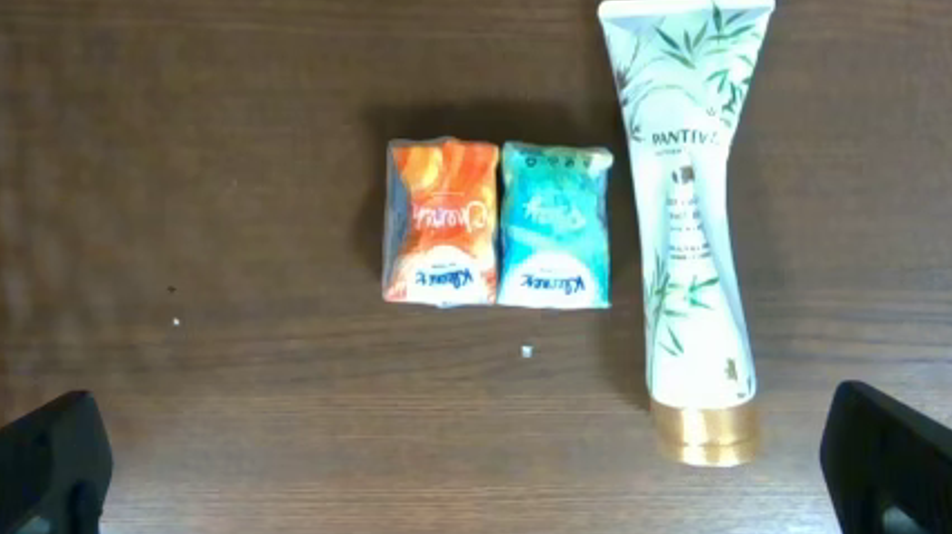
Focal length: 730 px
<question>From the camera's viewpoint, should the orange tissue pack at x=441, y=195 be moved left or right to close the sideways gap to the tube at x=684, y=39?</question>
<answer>Right</answer>
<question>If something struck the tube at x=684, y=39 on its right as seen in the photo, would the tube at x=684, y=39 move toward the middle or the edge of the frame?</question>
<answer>The middle</answer>
